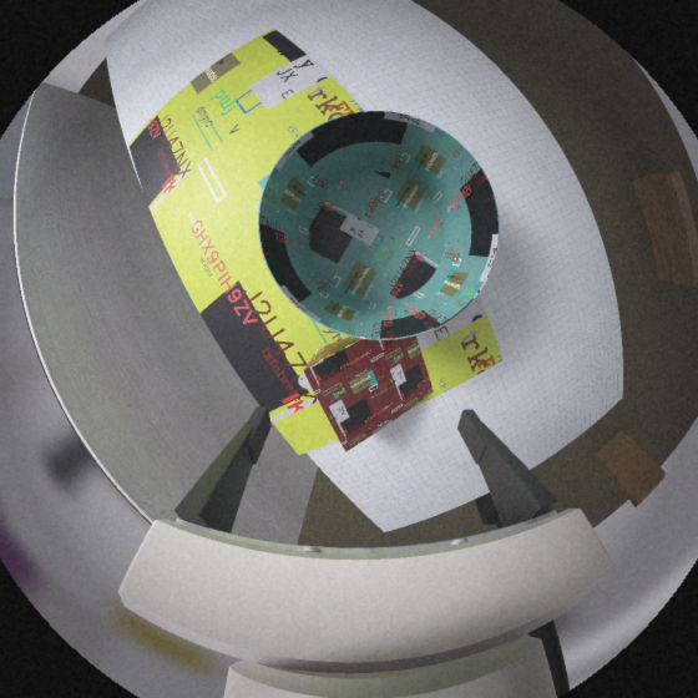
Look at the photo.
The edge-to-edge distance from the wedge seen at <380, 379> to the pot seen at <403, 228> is 0.021 meters.
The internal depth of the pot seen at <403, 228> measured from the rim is 0.105 meters.
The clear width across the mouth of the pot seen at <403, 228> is 0.184 meters.
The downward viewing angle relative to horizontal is 72°.
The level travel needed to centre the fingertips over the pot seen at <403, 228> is 0.108 meters.
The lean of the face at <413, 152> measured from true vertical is 8°.
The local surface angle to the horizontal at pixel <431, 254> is 0°.
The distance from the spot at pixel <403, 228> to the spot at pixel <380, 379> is 0.173 meters.
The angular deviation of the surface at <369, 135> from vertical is 7°.
